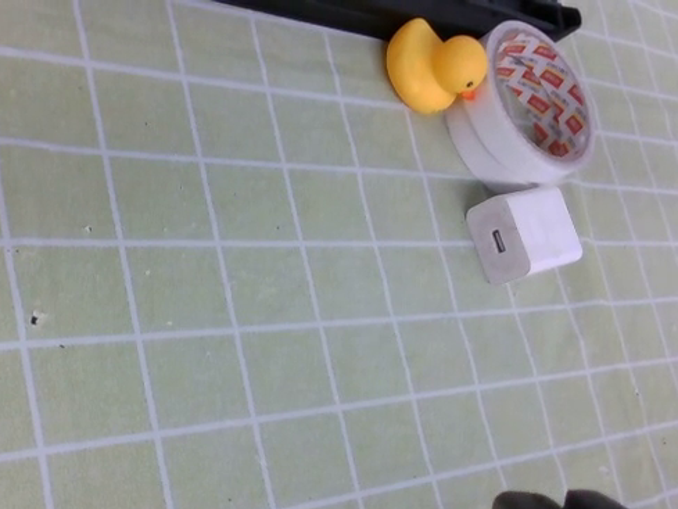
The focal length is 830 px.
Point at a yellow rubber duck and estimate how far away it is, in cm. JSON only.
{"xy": [433, 70], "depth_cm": 45.1}
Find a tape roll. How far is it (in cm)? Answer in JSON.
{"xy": [516, 128], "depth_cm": 45.7}
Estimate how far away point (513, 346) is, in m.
0.461
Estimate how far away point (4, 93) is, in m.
0.335
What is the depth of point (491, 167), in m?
0.474
